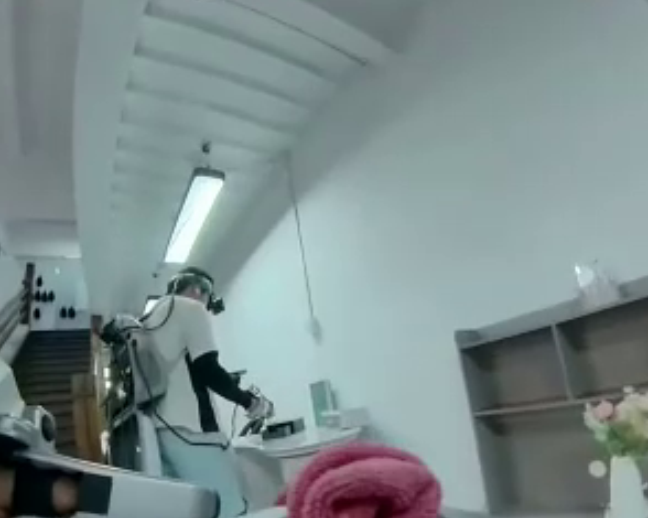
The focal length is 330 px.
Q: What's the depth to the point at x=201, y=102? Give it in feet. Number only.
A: 6.5
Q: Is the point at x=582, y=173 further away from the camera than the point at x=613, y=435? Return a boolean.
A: true
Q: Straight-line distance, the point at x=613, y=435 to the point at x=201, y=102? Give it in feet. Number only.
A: 7.9
